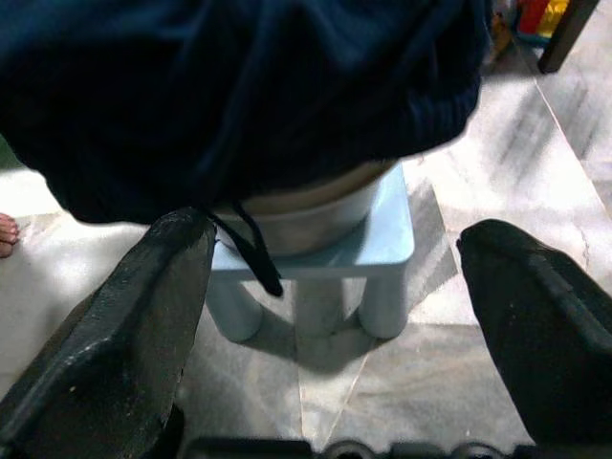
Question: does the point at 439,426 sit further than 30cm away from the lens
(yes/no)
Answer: yes

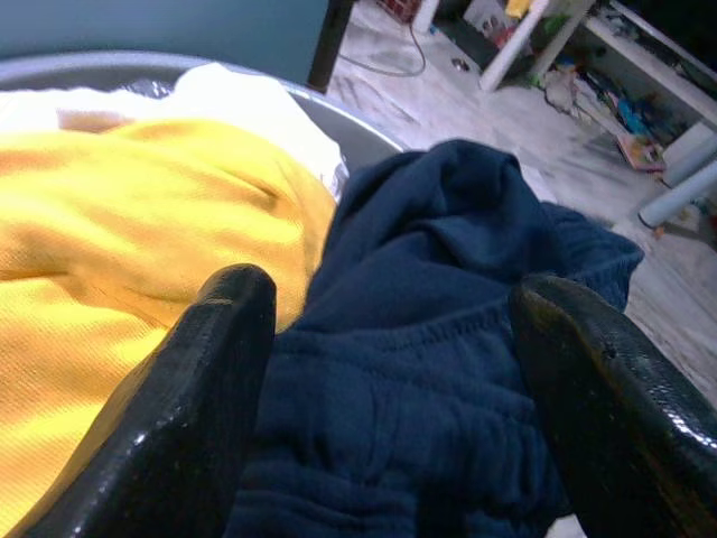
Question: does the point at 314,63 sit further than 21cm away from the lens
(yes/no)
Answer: yes

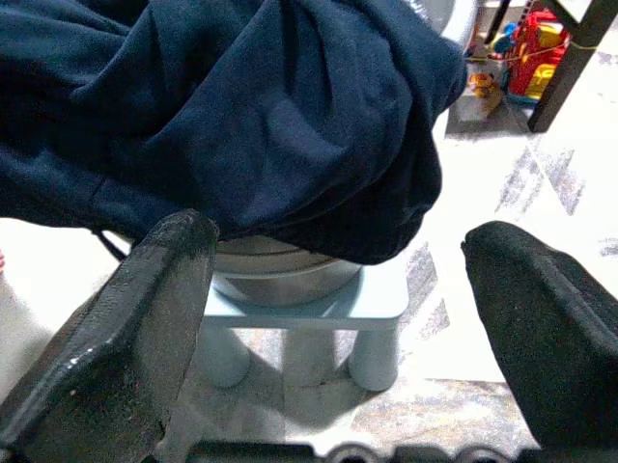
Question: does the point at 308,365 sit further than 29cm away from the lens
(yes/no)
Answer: yes

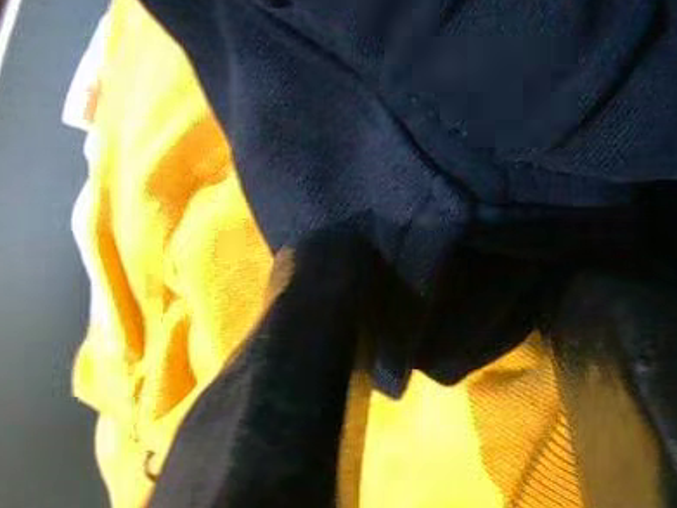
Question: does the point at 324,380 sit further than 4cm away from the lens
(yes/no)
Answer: yes

